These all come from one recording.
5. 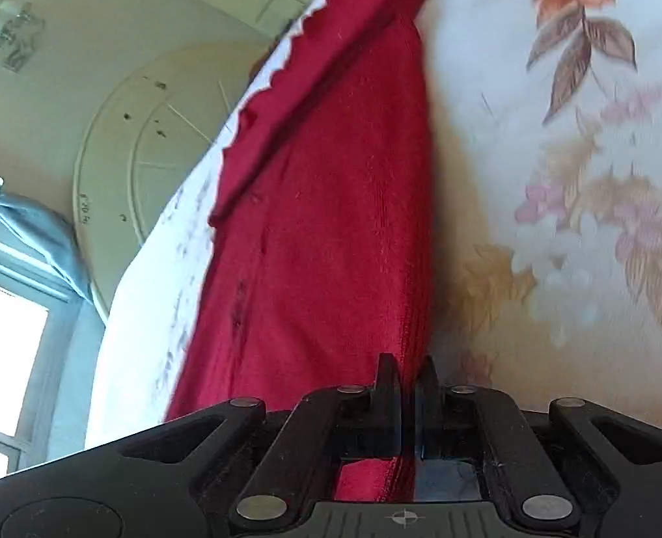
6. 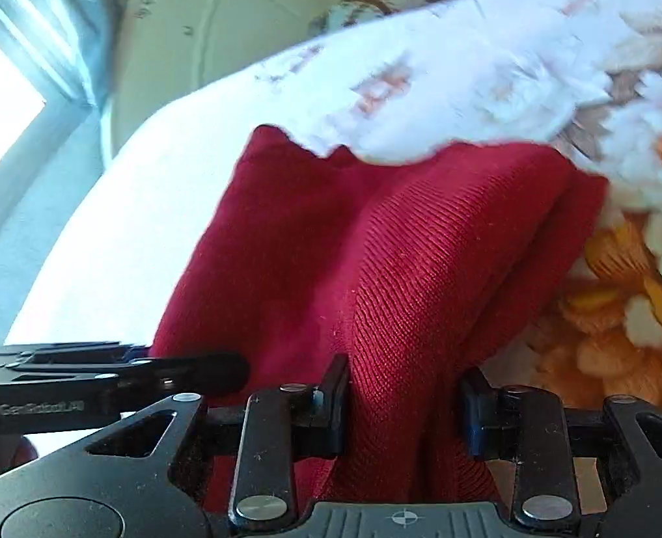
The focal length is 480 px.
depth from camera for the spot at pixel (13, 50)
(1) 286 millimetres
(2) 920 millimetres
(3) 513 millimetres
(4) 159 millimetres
2
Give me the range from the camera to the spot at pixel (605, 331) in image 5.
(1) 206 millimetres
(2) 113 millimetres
2
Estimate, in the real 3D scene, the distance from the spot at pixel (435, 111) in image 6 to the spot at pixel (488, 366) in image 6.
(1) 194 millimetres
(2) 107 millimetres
1
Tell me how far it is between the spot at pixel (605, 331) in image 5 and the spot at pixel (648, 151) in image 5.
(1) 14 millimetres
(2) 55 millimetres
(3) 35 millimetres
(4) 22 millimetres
2
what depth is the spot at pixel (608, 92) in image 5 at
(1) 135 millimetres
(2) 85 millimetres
1
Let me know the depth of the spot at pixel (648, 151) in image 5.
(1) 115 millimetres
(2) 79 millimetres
1
